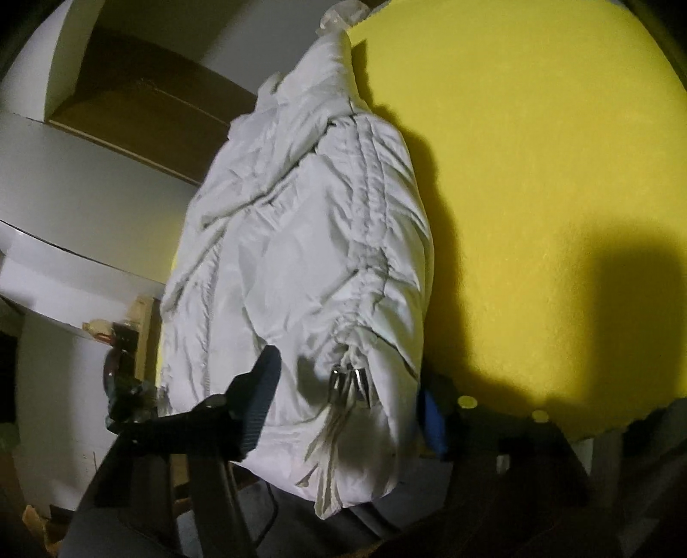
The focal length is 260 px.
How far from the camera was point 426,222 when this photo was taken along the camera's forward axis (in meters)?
0.119

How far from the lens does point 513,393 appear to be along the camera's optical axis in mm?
89

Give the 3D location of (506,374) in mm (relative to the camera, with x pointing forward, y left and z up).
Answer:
(94, -73, -41)

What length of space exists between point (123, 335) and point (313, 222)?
1145 mm

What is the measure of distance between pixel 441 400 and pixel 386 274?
0.057 metres

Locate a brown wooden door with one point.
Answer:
(141, 107)

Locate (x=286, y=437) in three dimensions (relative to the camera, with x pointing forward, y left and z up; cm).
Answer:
(13.0, 3.1, -8.9)

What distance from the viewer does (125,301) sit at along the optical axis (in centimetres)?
88.3

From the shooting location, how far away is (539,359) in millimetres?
86

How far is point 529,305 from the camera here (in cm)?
9.5

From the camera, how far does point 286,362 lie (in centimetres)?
13.9

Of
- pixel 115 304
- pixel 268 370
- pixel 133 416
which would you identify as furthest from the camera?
pixel 115 304

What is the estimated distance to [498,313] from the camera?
105 millimetres

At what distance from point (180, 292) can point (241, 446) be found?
1.470 ft

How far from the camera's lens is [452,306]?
122 millimetres

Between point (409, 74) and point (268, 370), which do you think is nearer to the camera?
point (268, 370)

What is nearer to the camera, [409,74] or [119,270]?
[409,74]

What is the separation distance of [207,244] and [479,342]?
36.9cm
